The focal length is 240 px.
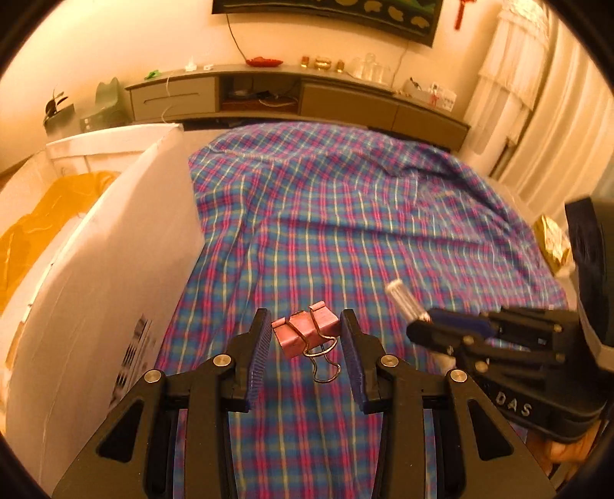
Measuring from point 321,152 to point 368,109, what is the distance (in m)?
1.168

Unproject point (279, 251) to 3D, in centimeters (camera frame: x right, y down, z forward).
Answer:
(-2.2, -0.3, 22.1)

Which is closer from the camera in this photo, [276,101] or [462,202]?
[462,202]

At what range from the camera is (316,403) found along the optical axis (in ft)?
0.469

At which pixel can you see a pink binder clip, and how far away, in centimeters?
(305, 330), 11.7 centimeters

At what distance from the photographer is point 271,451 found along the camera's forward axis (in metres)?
0.117

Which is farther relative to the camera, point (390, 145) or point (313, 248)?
point (390, 145)

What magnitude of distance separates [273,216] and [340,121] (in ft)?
4.176

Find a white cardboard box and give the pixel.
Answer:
(96,269)

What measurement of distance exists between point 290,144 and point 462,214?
0.292 meters

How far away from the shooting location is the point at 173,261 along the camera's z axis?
154 millimetres

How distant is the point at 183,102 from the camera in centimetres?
106.8

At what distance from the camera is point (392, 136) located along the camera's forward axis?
133.5 cm

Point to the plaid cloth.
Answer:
[345, 215]

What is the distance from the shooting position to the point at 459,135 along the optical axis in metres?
1.225

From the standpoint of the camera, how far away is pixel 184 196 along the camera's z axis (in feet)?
0.511

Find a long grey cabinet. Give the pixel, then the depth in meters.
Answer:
(299, 96), 1.117 meters

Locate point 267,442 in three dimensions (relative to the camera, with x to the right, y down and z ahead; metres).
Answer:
(-0.024, 0.126, 0.121)

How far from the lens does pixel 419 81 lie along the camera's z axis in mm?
1243

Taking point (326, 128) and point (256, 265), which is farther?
point (326, 128)

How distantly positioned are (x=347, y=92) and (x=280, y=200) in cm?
120.0
